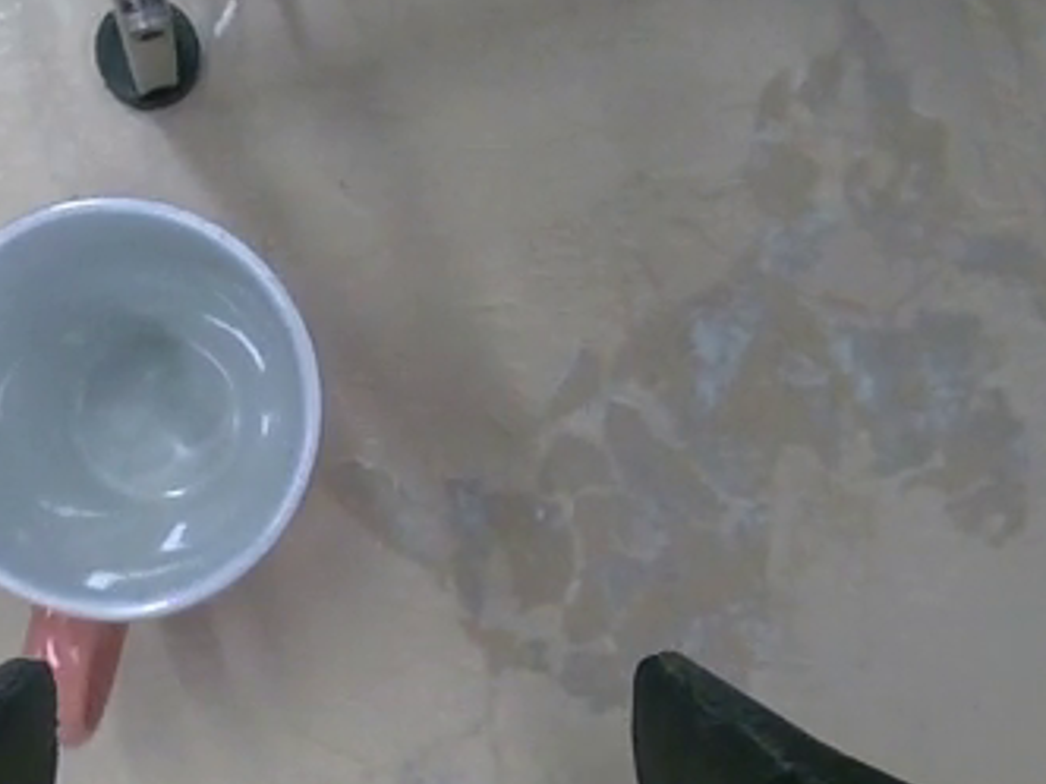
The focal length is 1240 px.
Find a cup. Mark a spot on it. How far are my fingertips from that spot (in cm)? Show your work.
Where the fingertips would meet: at (342, 677), depth ≈ 15.0 cm
Cup: at (111, 388), depth ≈ 28.2 cm
Ahead = object depth - fingertip depth = 28.2 - 15.0 = 13.2 cm
Right of the fingertips ≈ -5.3 cm
Down from the fingertips ≈ -5.1 cm
Distance = √(ahead² + right² + down²) = √(13.2² + (-5.3)² + (-5.1)²) = 15.1 cm
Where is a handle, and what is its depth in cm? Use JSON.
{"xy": [83, 653], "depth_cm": 22.2}
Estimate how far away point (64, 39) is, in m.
0.281
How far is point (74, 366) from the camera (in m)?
0.269
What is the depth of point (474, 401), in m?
0.294
